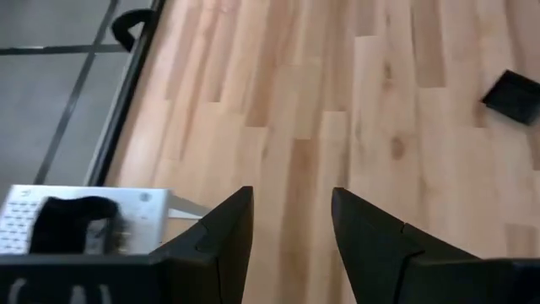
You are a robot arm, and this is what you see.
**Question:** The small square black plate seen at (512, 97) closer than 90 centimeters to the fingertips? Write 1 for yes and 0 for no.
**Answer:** 1

